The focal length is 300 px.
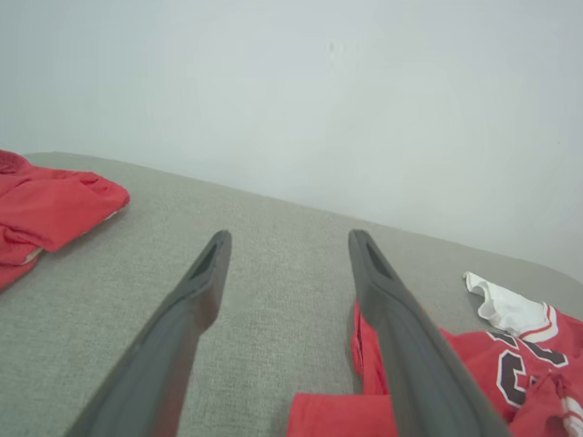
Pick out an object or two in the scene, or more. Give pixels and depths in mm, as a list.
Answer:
- jersey (565, 365): 248 mm

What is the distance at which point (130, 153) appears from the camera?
0.586 metres

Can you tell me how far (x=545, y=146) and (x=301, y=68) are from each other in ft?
1.837

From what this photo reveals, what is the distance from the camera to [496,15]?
0.521m

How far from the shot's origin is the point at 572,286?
551mm

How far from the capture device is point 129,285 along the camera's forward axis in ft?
0.769

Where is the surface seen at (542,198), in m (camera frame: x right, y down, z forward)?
(0.603, -0.048, 0.690)

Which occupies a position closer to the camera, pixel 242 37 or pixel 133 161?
pixel 242 37

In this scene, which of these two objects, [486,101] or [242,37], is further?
[486,101]

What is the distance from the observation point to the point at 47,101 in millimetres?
532

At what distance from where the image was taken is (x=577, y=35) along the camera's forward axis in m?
0.538

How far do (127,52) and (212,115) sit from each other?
17.7 centimetres

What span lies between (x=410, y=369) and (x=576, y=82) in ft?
2.674

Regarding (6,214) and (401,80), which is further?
(401,80)

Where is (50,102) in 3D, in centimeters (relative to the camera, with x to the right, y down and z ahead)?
(-45.5, -22.0, 53.4)

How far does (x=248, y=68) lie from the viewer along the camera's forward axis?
0.535 metres

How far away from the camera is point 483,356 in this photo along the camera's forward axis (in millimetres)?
226

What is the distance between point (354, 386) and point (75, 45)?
67.1cm
